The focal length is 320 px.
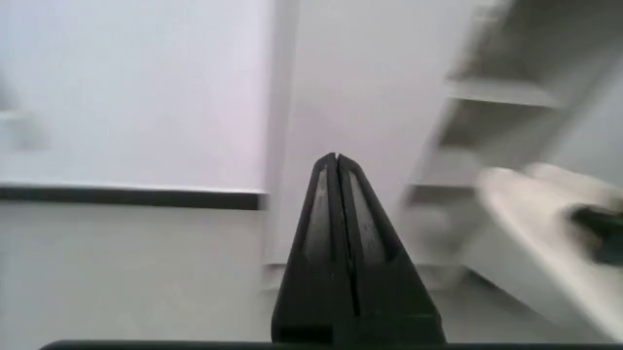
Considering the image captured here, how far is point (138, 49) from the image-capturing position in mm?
497

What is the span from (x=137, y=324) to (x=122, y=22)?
58.8 centimetres

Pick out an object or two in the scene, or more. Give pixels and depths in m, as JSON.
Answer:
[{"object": "cabinet", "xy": [370, 97], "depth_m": 0.347}]

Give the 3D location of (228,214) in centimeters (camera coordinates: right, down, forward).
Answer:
(-20.0, 8.8, 79.6)

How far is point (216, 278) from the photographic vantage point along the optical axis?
760 mm

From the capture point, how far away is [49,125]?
0.550 meters

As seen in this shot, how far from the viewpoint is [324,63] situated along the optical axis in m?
0.315

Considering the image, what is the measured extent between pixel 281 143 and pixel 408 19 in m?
0.183

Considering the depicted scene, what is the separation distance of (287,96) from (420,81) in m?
0.147

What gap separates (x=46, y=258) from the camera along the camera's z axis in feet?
2.411

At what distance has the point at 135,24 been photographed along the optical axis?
18.78 inches

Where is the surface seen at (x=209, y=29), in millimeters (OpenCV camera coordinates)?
(-154, -236, 496)

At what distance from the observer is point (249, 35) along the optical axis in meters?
0.509

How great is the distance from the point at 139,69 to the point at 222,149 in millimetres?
200

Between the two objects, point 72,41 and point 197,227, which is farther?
point 197,227

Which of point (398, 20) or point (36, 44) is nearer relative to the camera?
point (398, 20)

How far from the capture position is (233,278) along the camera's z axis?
76.5 centimetres

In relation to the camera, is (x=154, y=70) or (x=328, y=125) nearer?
(x=328, y=125)
